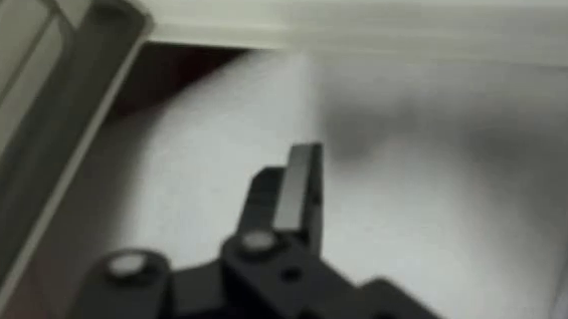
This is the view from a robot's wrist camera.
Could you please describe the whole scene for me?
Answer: A dark gripper reaches up from the bottom of a blurry picture. Behind it is a pale, whitish surface with soft grey shadows, bordered by a light-coloured edge along the top and a grey bar-like edge on the left. A dark reddish patch shows near the upper left.
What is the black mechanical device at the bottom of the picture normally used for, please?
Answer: Gripping and holding objects
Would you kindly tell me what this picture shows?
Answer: It shows a blurry close-up of a black gripper in front of a pale, whitish surface with light-coloured edging.
distance camera point [230, 2]
(in inches) Answer in JSON.
Answer: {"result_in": 6.5}
